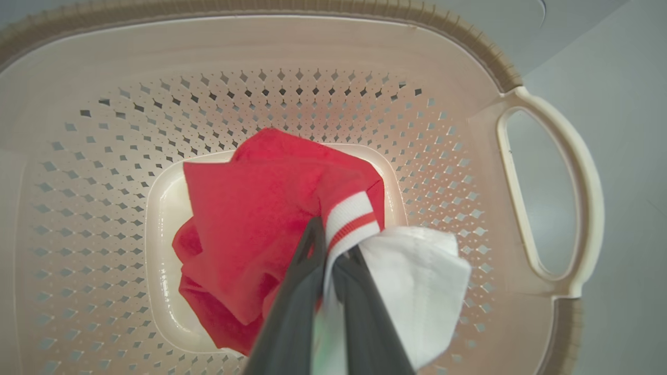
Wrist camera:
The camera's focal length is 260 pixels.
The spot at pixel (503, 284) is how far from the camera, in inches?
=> 5.3
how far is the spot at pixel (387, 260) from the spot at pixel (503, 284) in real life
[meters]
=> 0.096
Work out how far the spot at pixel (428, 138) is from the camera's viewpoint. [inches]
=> 7.2
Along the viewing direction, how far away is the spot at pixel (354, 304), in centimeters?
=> 6.5
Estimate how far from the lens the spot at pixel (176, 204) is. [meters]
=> 0.229
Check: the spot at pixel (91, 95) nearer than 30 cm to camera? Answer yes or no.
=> Yes
